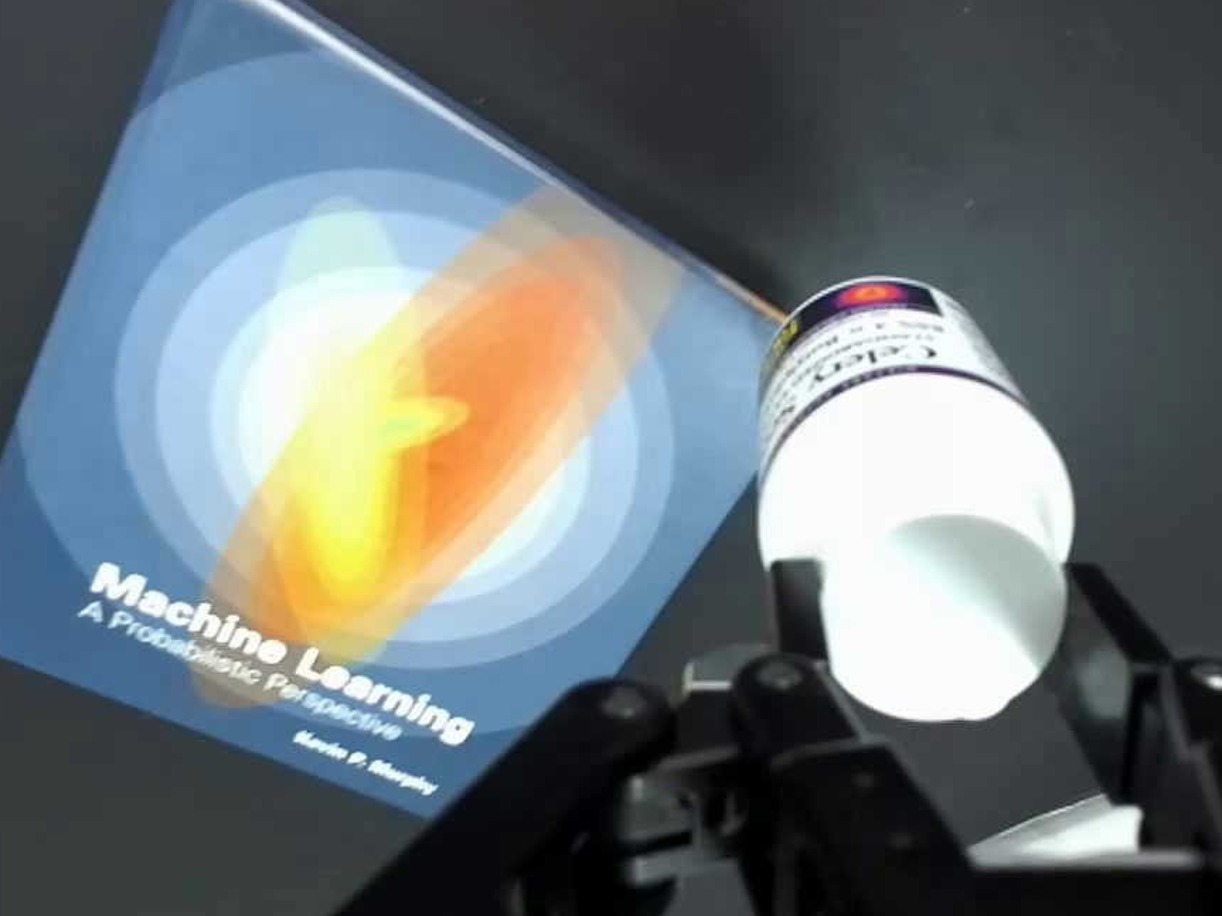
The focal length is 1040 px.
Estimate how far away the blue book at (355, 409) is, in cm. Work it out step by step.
True span: about 20.8 cm
Edge pixels: (63, 297), (704, 543)
Span in the image = sqrt((704 - 63)^2 + (543 - 297)^2) = 687 px
Depth = focal length * true span / span in the image = 1040 * 20.8 / 687 = 31.5 cm
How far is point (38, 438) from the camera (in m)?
0.323
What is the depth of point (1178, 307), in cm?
38.5
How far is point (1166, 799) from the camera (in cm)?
12.2
